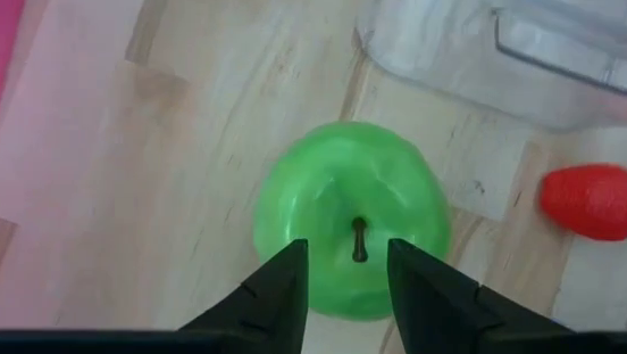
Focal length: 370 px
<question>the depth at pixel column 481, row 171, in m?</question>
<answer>The camera is 0.200 metres from pixel column 481, row 171.</answer>
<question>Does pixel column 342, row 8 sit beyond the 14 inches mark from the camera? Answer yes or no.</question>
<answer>no</answer>
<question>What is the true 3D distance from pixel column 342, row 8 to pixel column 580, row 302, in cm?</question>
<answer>It's about 20.9 centimetres.</answer>
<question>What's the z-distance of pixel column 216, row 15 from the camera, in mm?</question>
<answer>Depth: 196 millimetres.</answer>
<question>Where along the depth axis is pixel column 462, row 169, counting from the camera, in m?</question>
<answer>It's roughly 0.200 metres from the lens.</answer>
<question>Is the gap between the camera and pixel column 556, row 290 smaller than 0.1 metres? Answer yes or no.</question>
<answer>no</answer>
